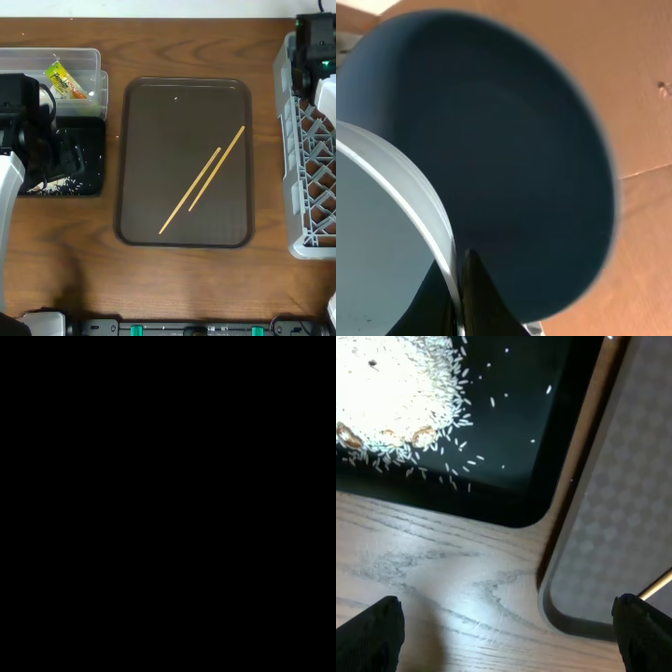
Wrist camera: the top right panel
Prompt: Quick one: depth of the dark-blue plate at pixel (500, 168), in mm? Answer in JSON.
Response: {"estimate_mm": 219}

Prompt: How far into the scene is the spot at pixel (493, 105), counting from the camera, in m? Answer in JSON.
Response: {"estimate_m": 0.199}

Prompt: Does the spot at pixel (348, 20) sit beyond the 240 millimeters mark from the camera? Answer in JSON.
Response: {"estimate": true}

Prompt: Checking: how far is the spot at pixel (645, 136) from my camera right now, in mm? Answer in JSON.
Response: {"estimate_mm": 486}

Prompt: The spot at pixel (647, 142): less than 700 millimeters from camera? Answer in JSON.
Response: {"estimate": true}

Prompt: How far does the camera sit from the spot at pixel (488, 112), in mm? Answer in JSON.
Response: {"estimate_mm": 203}

